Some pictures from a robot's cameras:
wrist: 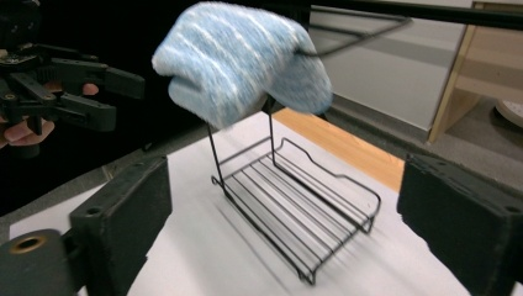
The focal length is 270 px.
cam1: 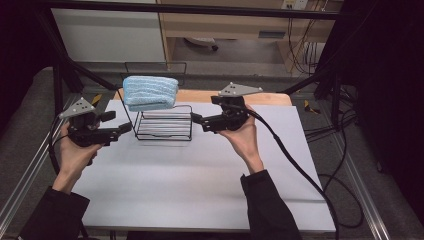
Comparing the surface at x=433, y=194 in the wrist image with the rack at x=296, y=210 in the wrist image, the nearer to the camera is the surface at x=433, y=194 in the wrist image.
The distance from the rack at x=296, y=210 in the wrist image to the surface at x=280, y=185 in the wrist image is 5.6 centimeters.
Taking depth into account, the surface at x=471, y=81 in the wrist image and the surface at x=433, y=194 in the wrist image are 140.1 centimeters apart.
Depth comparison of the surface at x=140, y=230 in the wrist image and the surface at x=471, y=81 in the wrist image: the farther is the surface at x=471, y=81 in the wrist image.
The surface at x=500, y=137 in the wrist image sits 138.1 centimeters from the camera.
